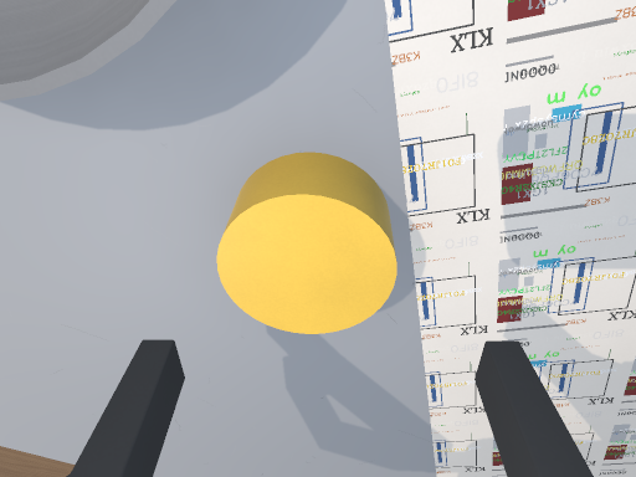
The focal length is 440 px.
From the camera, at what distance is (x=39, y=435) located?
23.5cm

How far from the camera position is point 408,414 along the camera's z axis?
206mm

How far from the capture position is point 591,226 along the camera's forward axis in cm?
14.1

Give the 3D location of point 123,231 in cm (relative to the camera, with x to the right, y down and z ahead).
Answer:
(-6.7, -0.2, 15.2)

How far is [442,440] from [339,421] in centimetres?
5.3

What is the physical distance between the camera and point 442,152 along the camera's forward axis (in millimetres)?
129

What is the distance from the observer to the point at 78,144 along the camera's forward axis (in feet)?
0.439

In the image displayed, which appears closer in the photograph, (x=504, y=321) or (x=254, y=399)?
(x=504, y=321)

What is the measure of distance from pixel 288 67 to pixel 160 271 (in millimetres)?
89

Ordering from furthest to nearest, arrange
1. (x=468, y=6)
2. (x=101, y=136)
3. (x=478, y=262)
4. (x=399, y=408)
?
(x=399, y=408)
(x=478, y=262)
(x=101, y=136)
(x=468, y=6)

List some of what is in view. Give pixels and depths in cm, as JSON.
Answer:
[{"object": "cylinder", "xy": [308, 245], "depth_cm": 12.0}]

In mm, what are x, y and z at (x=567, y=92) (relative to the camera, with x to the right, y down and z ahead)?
(67, -39, 117)

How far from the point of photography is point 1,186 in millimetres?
144

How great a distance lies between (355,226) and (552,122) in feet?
0.206

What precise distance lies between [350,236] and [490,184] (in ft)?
0.162

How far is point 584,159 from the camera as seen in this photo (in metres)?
0.128

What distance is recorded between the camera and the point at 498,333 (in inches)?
6.76

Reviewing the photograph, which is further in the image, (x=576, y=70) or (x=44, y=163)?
(x=44, y=163)
